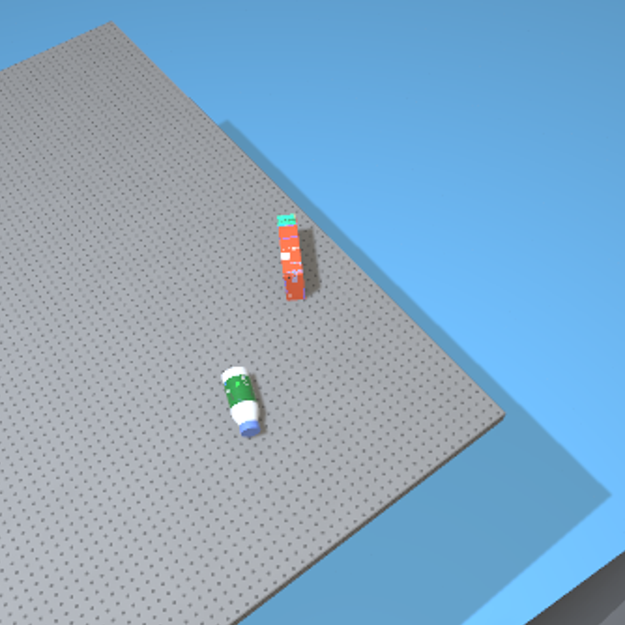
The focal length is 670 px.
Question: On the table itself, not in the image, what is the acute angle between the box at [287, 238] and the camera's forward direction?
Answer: 1 deg

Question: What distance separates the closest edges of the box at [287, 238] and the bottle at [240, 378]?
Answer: 15.8 cm

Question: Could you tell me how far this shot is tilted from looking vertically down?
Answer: 35 deg

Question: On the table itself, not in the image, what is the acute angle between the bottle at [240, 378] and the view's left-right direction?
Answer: 74 deg

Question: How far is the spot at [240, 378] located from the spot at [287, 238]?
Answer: 26.3 cm

